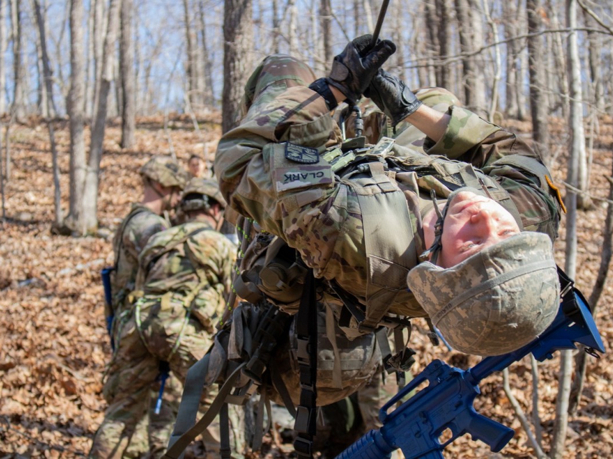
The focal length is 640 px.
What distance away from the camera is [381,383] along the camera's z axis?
5047mm

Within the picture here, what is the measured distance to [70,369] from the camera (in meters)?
7.29

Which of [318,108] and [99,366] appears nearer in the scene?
[318,108]

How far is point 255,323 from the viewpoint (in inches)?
136

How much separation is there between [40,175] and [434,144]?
57.9ft

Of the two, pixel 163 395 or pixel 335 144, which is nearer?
pixel 335 144

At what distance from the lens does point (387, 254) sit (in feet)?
8.01

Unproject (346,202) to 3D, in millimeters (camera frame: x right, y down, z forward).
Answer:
(156, -105, 2521)

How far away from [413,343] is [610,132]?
15.1 metres

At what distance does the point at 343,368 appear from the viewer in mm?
3299

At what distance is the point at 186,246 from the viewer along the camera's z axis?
5.63 metres

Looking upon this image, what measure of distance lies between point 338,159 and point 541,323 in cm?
111

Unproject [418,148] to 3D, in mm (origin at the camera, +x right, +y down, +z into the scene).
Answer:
(594, -428, 3390)

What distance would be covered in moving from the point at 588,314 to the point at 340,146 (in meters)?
1.30

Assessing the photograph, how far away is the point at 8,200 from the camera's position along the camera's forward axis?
1655 cm

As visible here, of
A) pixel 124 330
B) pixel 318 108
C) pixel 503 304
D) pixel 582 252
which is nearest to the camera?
pixel 503 304

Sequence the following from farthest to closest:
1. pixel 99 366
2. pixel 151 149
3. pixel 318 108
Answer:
pixel 151 149, pixel 99 366, pixel 318 108

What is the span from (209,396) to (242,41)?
3.47 m

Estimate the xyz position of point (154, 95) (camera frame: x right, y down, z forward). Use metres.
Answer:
(-9.16, -8.11, 38.99)

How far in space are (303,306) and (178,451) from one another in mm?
1090

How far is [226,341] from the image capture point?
3.68 m

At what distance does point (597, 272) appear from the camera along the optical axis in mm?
8858

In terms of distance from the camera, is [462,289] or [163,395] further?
[163,395]
